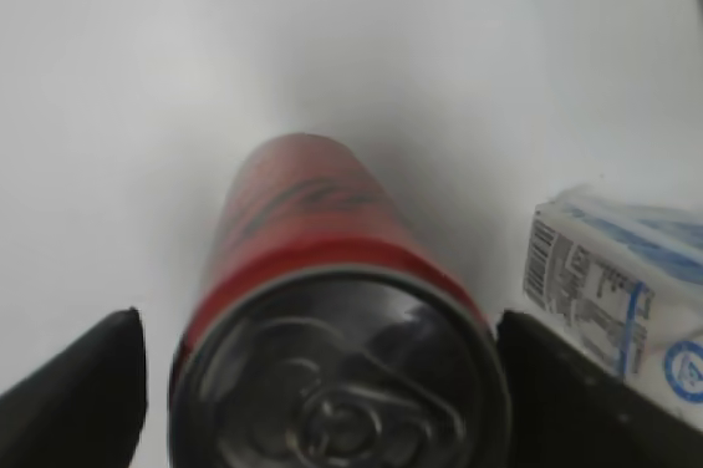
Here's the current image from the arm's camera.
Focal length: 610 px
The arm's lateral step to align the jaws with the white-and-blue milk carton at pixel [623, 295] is 8.7 centimeters to the right.
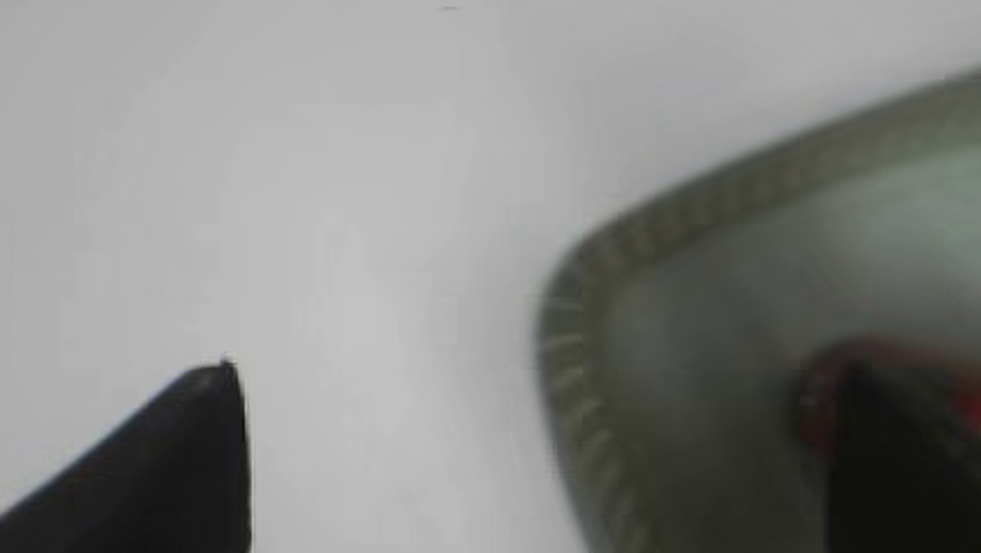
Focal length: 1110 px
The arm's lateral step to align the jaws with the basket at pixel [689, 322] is 5.2 centimeters to the right.
